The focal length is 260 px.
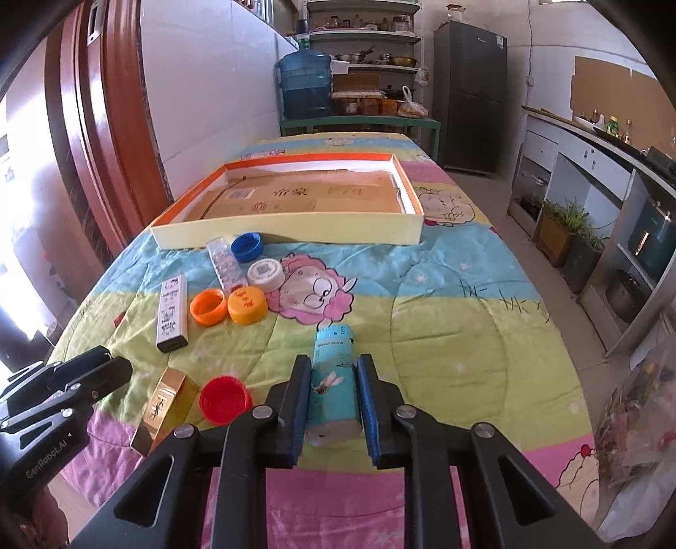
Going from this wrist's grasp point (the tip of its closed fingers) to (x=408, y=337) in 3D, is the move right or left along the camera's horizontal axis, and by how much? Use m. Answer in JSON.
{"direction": "right", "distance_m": 0.047}

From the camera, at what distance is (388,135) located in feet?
2.233

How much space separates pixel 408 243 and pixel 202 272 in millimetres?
201

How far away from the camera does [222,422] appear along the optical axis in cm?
12.3

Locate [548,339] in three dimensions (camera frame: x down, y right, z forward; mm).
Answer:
(35, 168, 152)

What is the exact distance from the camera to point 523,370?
0.138 meters

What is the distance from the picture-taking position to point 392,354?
15.8 cm

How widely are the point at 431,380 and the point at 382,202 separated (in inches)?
9.00

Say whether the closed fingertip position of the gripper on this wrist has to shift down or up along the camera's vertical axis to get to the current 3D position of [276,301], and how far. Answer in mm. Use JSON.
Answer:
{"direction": "up", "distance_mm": 32}

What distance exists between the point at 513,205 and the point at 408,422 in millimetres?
1815

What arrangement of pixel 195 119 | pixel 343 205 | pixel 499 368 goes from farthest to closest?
pixel 195 119
pixel 343 205
pixel 499 368

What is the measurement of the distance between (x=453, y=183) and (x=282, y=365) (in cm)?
38.8

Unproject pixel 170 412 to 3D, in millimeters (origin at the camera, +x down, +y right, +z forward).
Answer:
(68, -95, 116)

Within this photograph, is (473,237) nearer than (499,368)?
No

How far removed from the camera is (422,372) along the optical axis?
0.482ft

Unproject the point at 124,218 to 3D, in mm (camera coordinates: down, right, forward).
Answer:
(-132, -364, 320)

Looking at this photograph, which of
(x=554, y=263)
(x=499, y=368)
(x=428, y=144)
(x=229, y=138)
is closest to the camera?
(x=499, y=368)

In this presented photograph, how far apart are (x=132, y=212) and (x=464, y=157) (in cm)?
243.9

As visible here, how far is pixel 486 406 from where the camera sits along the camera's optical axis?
0.126 metres

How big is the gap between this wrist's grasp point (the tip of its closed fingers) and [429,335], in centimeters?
7.3

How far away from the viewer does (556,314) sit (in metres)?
0.801

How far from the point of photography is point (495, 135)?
168.3cm

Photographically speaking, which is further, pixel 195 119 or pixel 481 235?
pixel 195 119

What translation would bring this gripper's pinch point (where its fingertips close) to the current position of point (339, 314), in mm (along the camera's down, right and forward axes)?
(-23, 2, 54)

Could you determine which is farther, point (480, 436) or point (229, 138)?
point (229, 138)

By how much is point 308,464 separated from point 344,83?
4.954ft

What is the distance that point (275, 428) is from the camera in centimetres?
7.1
